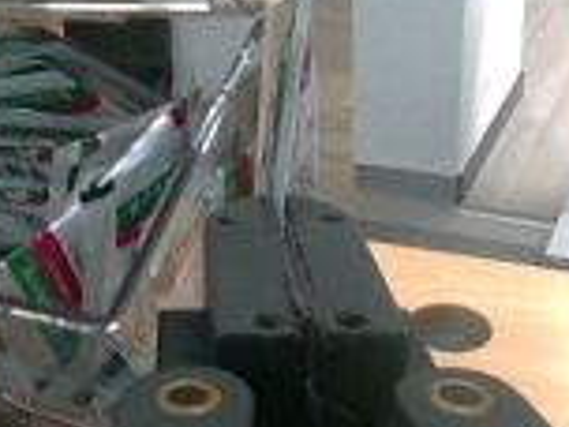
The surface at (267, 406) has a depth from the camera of 0.078 m.
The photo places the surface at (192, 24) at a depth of 0.219 m.
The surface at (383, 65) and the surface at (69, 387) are 1.753 m apart.
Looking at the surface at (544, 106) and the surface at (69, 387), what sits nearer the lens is the surface at (69, 387).
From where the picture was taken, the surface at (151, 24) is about 0.232 m away.
